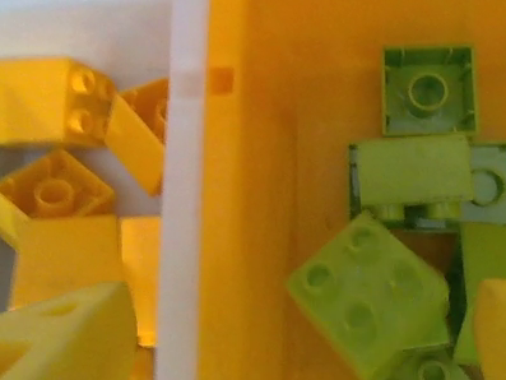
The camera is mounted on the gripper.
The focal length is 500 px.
Input: In the wrist camera image, does the lime-green studded plastic brick at (367, 292) need to be moved right or left to be at the white bin at (131, 21)?
Output: left
Input: Considering only the image's vertical axis, to reach the white bin at (131, 21), which way does the lime-green studded plastic brick at (367, 292) need to move?
Output: up
Input: In the robot's view, is the lime-green studded plastic brick at (367, 292) narrower than 0.06m?
Output: Yes.
